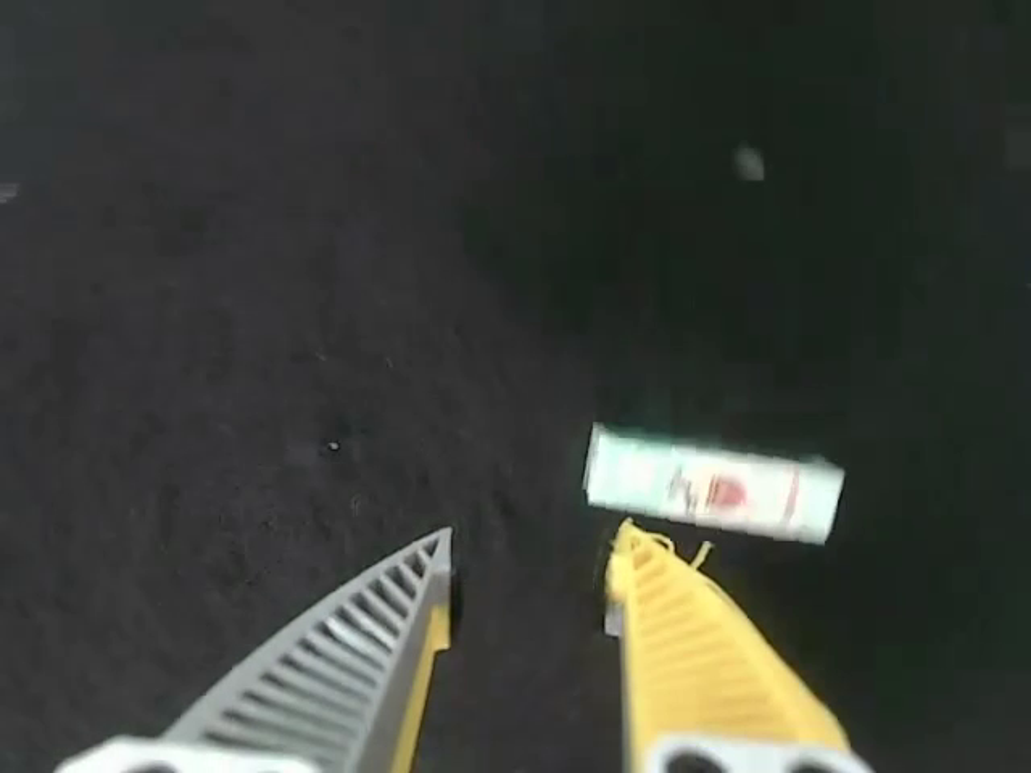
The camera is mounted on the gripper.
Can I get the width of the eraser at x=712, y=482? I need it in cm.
around 2.1 cm
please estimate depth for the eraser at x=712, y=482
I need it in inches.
around 7.9 in
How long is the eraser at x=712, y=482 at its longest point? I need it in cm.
around 6.9 cm
